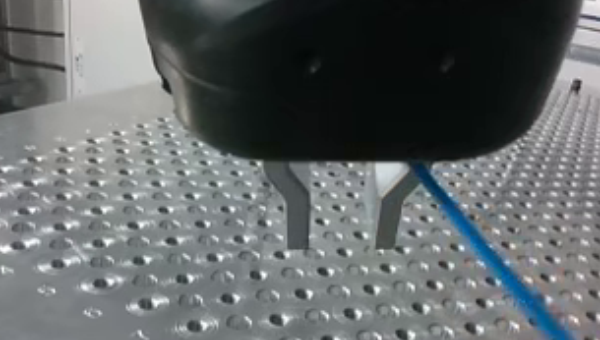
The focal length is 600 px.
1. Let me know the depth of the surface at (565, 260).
27.6 cm
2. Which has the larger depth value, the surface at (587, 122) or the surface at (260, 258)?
the surface at (587, 122)
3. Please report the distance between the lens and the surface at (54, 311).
19.0 cm
